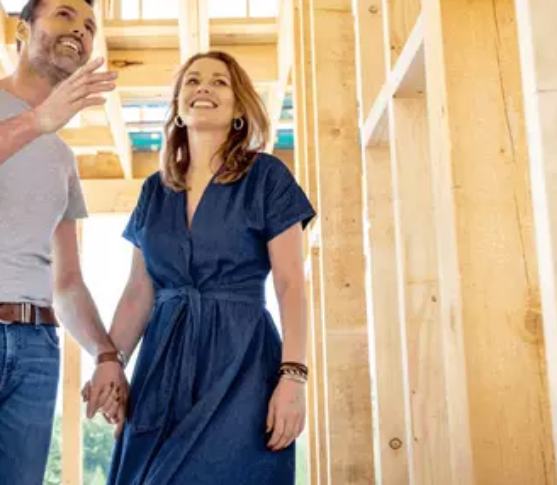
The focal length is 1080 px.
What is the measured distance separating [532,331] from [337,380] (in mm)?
1576

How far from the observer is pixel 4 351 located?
6.46 ft

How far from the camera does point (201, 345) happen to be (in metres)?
2.13

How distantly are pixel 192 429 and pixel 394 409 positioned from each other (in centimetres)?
42

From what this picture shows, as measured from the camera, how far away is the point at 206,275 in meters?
2.18

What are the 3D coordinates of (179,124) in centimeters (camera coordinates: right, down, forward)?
(-23, -27, 246)

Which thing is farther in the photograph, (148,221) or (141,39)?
(141,39)

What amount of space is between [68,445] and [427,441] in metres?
5.31

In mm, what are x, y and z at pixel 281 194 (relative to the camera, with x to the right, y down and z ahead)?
(5, -101, 2242)

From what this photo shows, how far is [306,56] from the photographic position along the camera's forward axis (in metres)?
3.77

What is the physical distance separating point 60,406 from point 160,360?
16.5 feet

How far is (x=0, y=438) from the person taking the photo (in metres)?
2.01

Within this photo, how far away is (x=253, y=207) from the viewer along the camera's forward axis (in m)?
2.22

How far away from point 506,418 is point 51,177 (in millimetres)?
1211

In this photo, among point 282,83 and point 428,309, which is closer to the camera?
point 428,309

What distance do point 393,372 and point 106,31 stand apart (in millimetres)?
4055

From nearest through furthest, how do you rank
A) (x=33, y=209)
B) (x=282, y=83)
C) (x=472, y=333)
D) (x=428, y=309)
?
(x=472, y=333)
(x=428, y=309)
(x=33, y=209)
(x=282, y=83)

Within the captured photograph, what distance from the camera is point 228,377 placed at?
2095 mm

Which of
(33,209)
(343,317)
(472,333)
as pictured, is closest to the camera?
(472,333)

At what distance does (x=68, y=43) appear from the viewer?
2.27m

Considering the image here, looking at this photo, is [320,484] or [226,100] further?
[320,484]

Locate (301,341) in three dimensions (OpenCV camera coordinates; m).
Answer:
(0.04, 0.20, 2.15)

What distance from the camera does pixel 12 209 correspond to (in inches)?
81.8
